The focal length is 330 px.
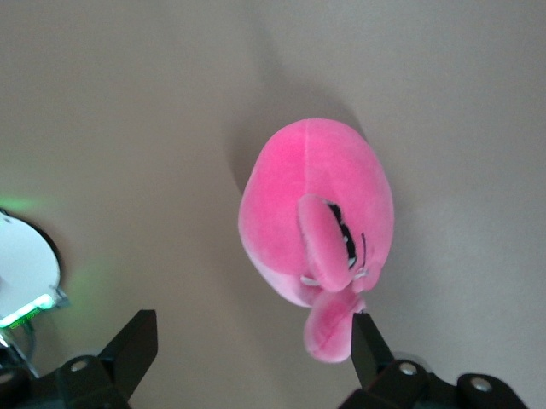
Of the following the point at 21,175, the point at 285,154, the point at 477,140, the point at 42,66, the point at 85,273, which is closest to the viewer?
the point at 285,154

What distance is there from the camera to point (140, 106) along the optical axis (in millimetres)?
385

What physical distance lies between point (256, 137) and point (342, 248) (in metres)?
0.202

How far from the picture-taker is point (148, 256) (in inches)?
18.27

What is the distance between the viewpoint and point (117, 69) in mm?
376

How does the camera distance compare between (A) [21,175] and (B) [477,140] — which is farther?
(A) [21,175]

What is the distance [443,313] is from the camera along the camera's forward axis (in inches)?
15.26

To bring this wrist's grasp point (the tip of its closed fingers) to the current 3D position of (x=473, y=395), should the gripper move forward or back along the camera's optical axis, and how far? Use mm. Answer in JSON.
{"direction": "back", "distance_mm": 73}

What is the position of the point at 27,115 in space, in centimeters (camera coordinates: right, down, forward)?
(-32.4, -12.1, 42.8)

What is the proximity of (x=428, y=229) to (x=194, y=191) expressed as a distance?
0.275 meters

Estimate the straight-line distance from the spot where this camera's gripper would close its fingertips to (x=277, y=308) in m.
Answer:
0.288

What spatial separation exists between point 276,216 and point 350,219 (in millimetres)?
55

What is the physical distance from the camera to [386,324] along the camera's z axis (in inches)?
16.20

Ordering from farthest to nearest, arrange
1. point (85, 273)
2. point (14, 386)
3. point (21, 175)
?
1. point (85, 273)
2. point (21, 175)
3. point (14, 386)

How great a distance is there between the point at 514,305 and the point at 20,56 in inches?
25.47

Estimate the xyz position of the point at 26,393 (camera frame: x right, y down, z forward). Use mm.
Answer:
(-75, 56, 99)

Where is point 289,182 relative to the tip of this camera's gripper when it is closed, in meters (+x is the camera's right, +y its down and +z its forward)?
(0.021, -0.081, 0.085)

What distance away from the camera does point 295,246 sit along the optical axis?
0.244 m

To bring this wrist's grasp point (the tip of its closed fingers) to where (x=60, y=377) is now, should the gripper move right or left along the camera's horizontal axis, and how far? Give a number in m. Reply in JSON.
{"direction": "left", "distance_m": 0.056}

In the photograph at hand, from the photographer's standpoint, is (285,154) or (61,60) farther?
(61,60)

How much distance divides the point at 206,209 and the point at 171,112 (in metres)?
0.122

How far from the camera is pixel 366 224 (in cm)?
25.6

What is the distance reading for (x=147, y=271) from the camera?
47.5cm

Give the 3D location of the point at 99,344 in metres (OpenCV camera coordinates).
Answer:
(-0.301, 0.234, 0.561)

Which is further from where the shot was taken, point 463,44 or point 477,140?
point 477,140

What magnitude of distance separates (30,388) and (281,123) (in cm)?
30.3

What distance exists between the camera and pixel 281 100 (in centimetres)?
34.5
